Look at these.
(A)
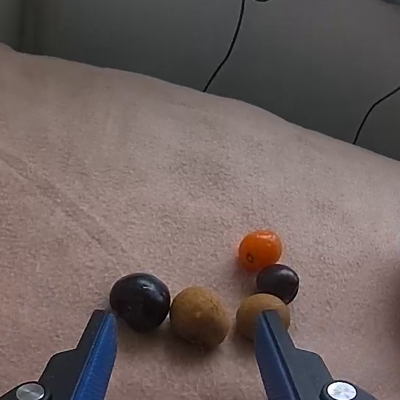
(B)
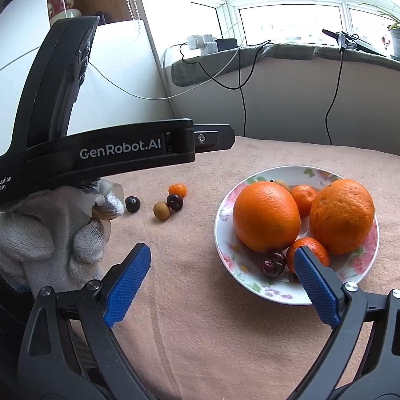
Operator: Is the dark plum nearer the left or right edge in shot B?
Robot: Right.
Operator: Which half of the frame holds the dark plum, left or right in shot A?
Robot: Left.
